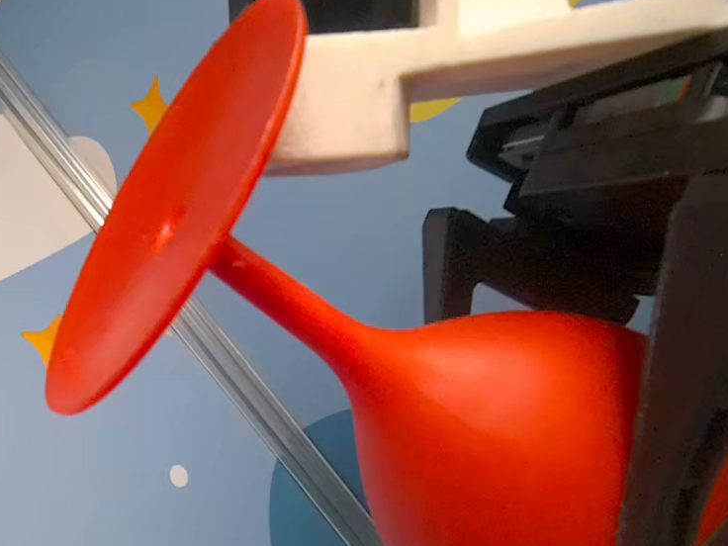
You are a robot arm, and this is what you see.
nearer to lens (point (715, 167) / point (44, 276)) = point (715, 167)
nearer to lens (point (635, 345) / point (70, 248)) = point (635, 345)
estimated depth of point (391, 427) (meters) = 0.148
